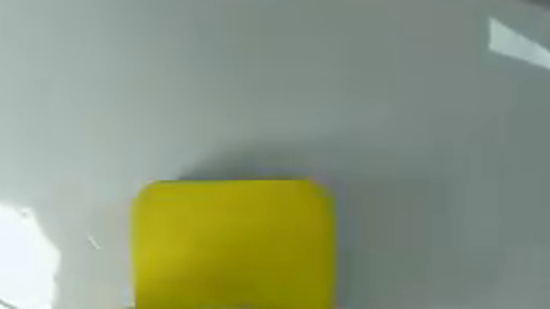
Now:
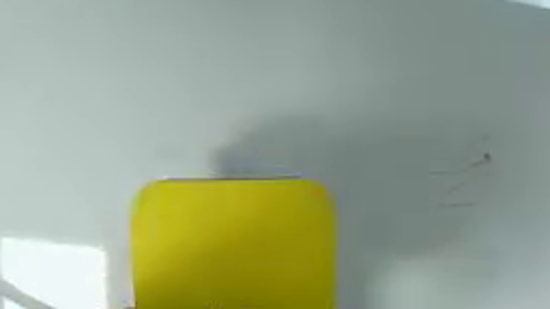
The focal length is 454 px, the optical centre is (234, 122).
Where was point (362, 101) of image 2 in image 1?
[101, 248]
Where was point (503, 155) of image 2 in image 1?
out of view
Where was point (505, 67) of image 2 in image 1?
hidden
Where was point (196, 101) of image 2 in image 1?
out of view
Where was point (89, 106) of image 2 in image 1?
out of view
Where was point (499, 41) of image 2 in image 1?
hidden
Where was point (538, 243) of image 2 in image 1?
out of view
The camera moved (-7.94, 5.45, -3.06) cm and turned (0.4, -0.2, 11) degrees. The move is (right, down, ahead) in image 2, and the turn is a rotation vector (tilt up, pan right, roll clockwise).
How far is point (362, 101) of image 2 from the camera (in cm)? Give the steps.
Match in image 1: (101, 248)
Lens distortion: too large to triangulate
Depth by eye: about 16.3 cm
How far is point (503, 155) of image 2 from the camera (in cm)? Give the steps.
Match in image 1: out of view, so can't triangulate
Depth by eye: about 15.9 cm
